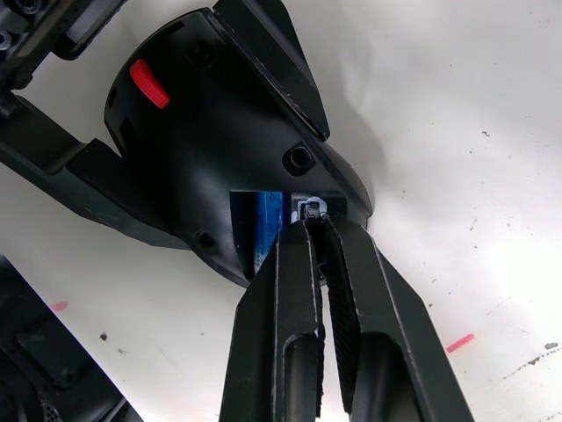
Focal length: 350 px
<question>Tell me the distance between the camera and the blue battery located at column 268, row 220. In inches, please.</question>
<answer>4.4 in</answer>
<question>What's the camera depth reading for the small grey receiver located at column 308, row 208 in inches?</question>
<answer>4.2 in</answer>
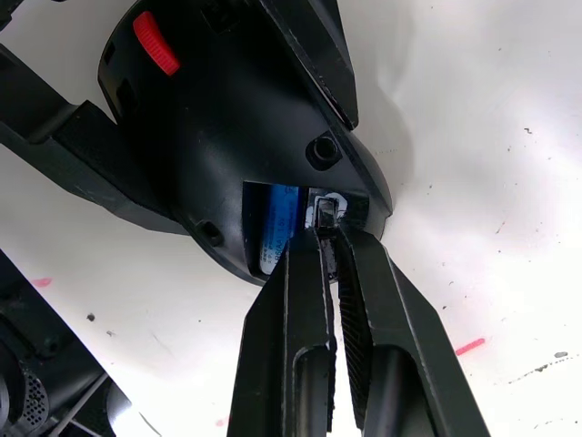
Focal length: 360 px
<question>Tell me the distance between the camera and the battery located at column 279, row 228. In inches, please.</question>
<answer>4.3 in</answer>
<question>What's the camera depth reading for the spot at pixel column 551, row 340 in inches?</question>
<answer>5.2 in</answer>
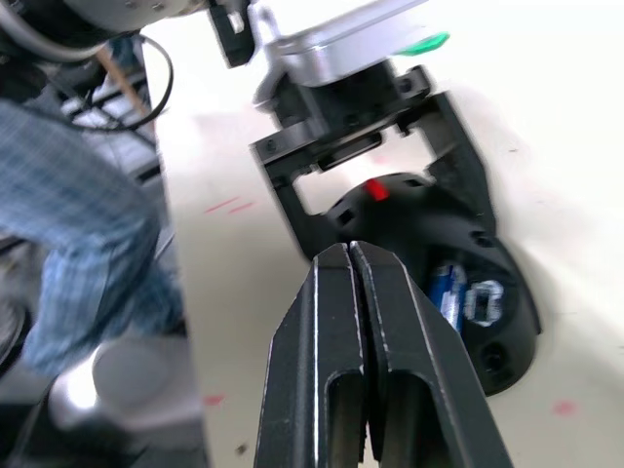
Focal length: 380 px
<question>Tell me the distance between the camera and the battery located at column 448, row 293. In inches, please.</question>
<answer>5.4 in</answer>
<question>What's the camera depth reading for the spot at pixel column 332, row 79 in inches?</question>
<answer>4.4 in</answer>
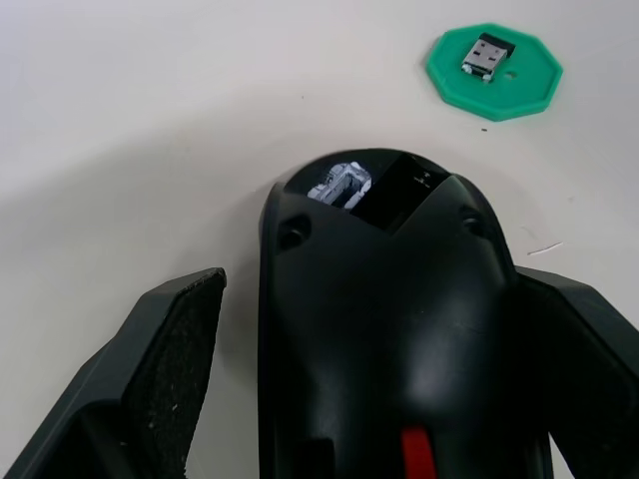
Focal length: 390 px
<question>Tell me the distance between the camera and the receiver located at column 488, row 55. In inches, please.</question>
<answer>5.9 in</answer>
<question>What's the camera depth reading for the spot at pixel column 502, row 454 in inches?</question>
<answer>2.9 in</answer>
